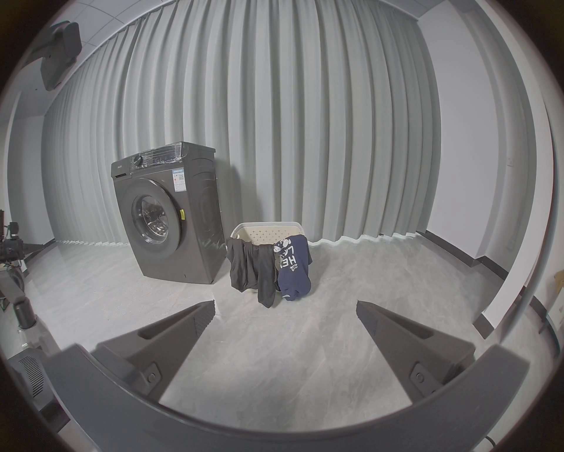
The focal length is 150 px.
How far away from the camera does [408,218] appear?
1360mm

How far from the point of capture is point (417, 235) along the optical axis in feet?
4.876

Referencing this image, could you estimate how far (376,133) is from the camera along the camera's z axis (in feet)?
3.560

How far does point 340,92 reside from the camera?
36.83 inches

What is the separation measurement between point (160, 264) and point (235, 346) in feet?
2.326

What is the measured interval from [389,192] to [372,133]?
1.884 feet

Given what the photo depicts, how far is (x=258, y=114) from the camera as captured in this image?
102.5 cm

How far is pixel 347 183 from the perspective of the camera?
4.061 feet

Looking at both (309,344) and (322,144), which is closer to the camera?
(309,344)

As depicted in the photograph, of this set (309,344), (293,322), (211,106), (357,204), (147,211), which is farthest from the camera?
(357,204)

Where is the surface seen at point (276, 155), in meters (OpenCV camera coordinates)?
(-0.041, -0.546, 1.122)

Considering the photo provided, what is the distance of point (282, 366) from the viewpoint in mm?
459

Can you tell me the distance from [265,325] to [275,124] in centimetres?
128.8

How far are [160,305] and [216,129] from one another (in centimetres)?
125.5

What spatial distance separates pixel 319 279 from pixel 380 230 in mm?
953

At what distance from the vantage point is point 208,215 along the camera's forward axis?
35.02 inches

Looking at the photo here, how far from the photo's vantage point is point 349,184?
1258 mm

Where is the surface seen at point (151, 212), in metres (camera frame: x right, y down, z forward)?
(-0.827, -0.085, 0.782)

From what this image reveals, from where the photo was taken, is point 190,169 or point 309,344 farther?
point 190,169

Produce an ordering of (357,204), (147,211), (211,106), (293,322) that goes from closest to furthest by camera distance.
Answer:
1. (293,322)
2. (147,211)
3. (211,106)
4. (357,204)

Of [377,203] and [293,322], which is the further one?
[377,203]

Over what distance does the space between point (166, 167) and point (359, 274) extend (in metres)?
1.305

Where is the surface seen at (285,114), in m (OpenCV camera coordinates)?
(0.024, -0.856, 1.016)
